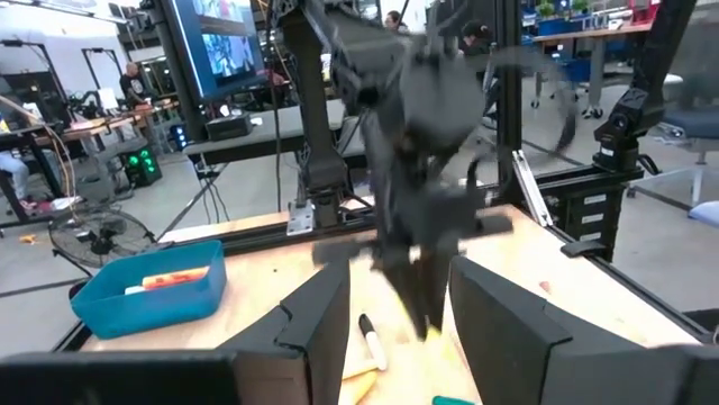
| the black-capped pen at x=371, y=340 range from camera | 0.419 m |
| distance from camera to the point at x=617, y=132 | 0.713 m |
| distance from camera to the point at x=354, y=358 | 0.411 m |
